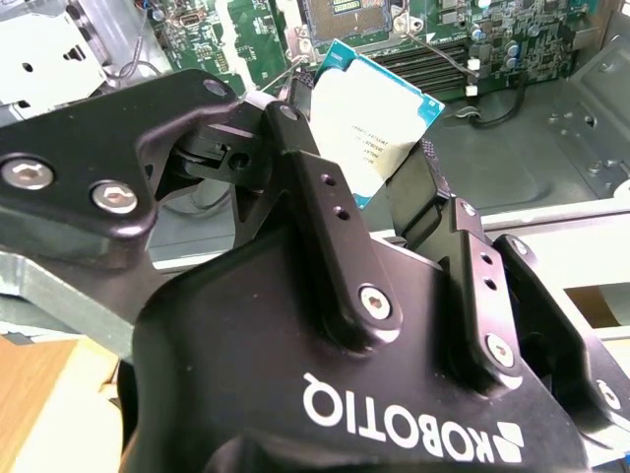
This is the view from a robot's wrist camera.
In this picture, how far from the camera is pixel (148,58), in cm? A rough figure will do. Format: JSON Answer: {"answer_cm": 32}
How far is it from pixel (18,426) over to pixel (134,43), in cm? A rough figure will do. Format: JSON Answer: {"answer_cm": 92}
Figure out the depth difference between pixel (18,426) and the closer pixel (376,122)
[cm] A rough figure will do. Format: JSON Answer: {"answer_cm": 70}
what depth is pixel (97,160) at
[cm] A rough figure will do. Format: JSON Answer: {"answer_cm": 7}
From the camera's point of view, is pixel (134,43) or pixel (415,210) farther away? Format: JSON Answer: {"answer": "pixel (134,43)"}
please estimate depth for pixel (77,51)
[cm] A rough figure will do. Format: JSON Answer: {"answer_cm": 22}
